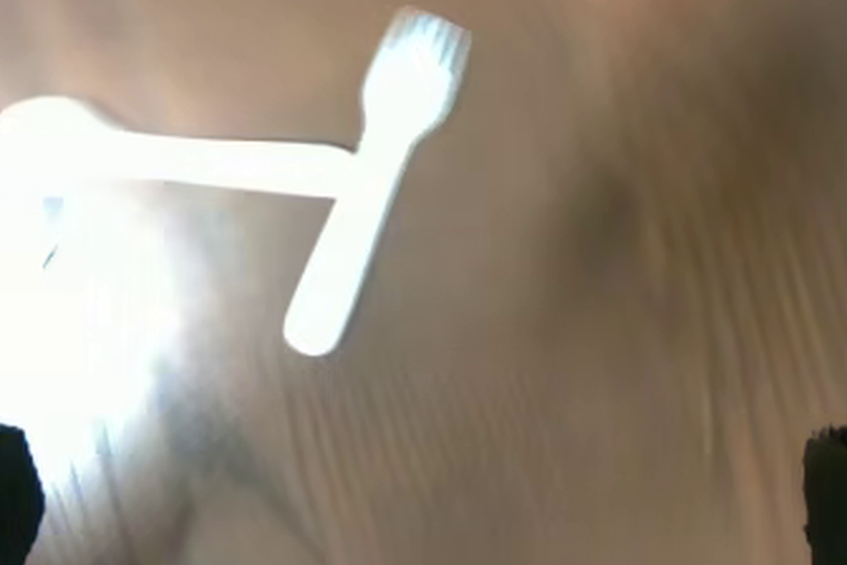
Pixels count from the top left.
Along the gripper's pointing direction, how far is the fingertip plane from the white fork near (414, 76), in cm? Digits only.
28.1
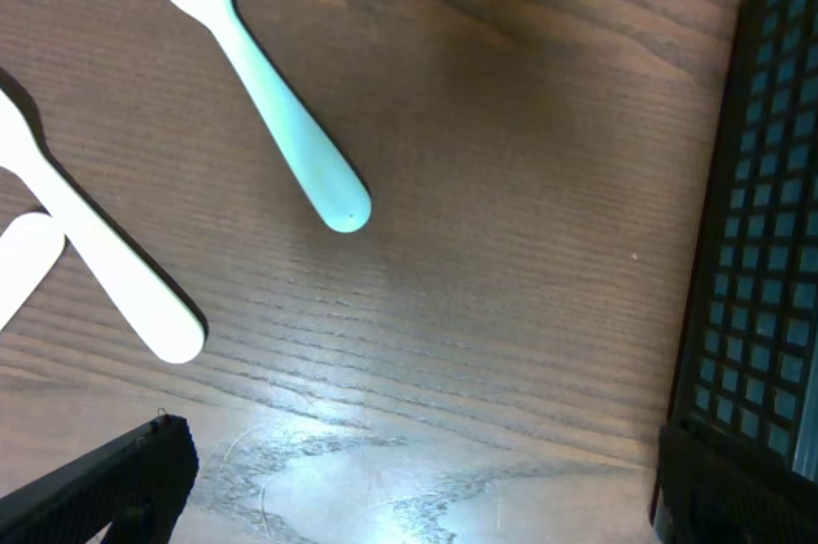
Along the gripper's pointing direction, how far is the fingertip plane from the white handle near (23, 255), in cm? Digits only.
11.7
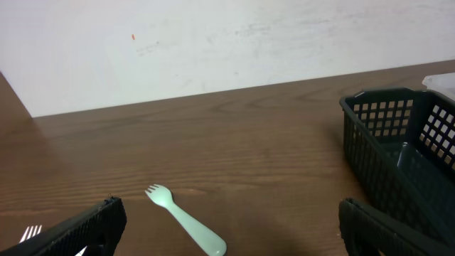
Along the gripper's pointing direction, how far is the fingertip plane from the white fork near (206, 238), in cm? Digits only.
10.9
